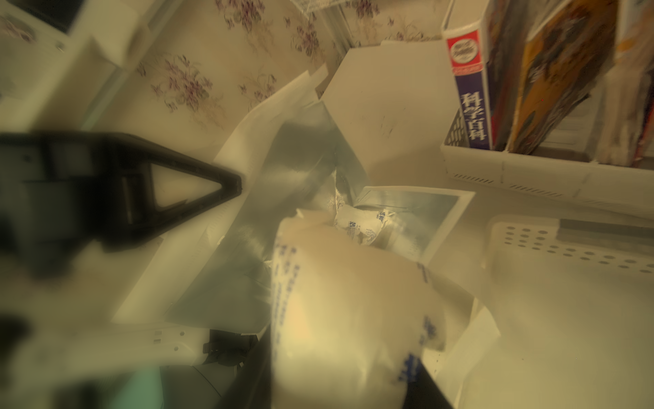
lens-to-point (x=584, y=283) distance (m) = 0.277
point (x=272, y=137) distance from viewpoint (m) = 0.192
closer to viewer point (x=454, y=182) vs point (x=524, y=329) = point (x=524, y=329)
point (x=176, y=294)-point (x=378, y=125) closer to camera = point (x=176, y=294)
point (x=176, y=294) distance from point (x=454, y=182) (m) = 0.422
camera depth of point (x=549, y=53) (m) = 0.211
